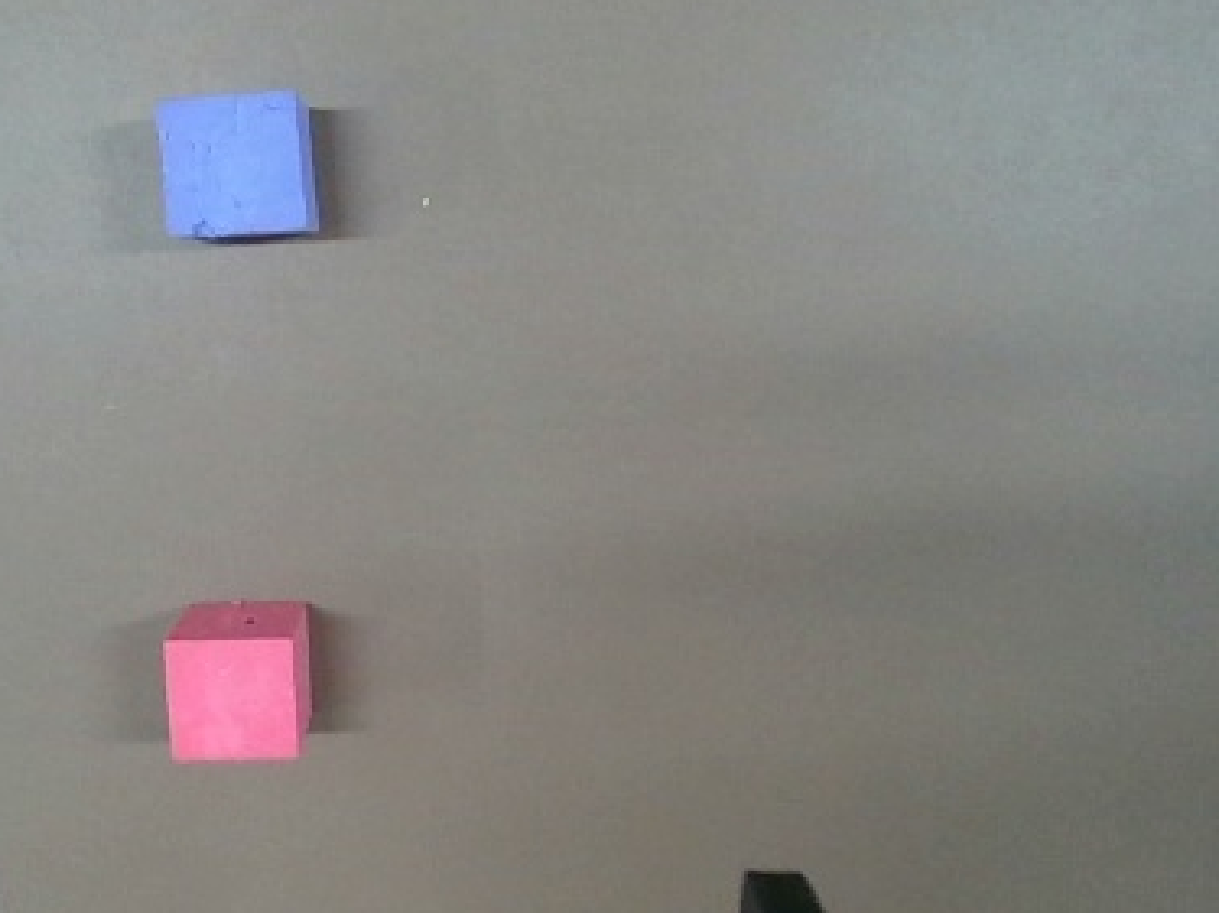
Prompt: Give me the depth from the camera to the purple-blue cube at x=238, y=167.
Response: 54.7 centimeters

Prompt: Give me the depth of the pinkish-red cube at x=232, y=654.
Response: 58.2 centimeters

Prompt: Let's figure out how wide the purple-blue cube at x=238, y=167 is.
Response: 6.4 centimeters

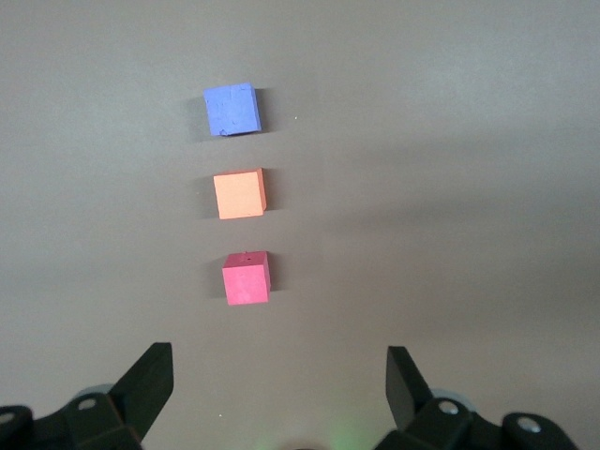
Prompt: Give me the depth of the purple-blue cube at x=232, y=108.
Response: 46.4 centimeters

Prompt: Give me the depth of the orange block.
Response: 48.7 centimeters

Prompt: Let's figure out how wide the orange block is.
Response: 6.5 centimeters

